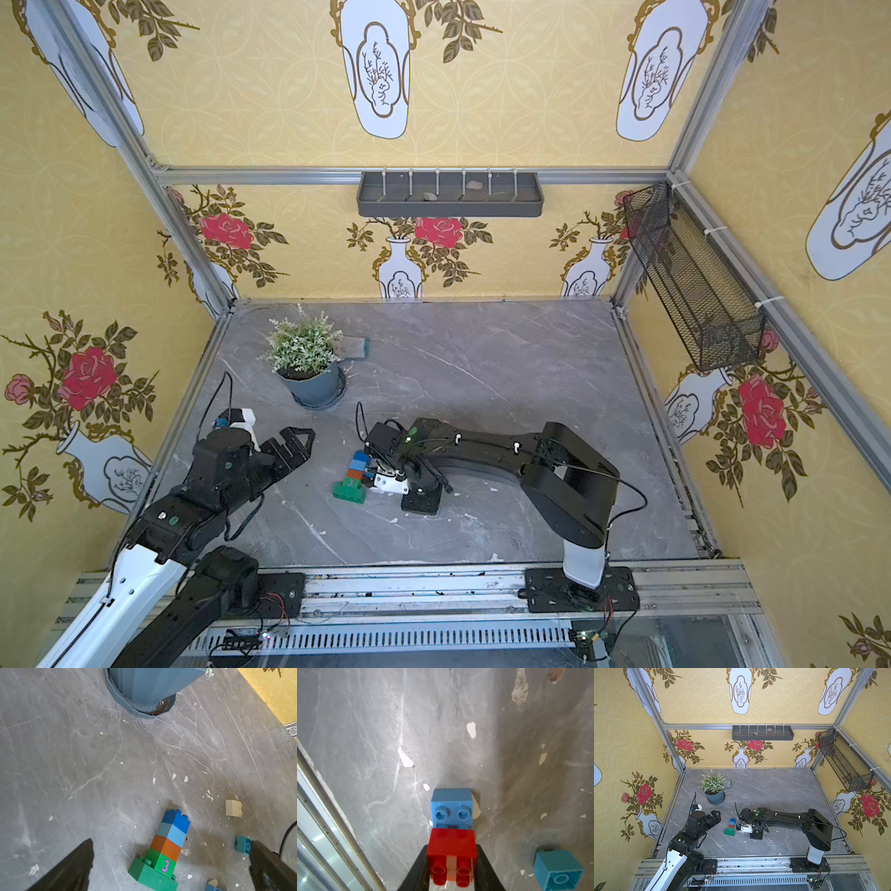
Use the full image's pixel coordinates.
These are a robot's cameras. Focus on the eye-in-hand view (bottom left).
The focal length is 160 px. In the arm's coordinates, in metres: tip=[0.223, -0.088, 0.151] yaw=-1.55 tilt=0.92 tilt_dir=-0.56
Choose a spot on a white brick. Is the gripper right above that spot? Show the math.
White brick: at (233, 808)
Going straight down, the gripper lands at: (104, 825)
Error right in the picture: about 0.265 m
Error up in the picture: about 0.016 m
Picture right, in the arm's axes = (cos(yaw), sin(yaw)) = (cos(-1.55), sin(-1.55)) = (0.021, -1.000)
Picture up, in the arm's axes = (-sin(yaw), cos(yaw)) = (1.000, 0.021)
Move = error right * picture right + error up * picture up = 0.265 * (0.021, -1.000) + 0.016 * (1.000, 0.021) = (0.022, -0.265) m
Goal = tip + move = (0.223, -0.088) + (0.022, -0.265) = (0.245, -0.353) m
Distance to move = sqrt(0.022^2 + (-0.265)^2) = 0.266 m
Lined up (within 0.02 m)? 0.266 >= 0.02, so no
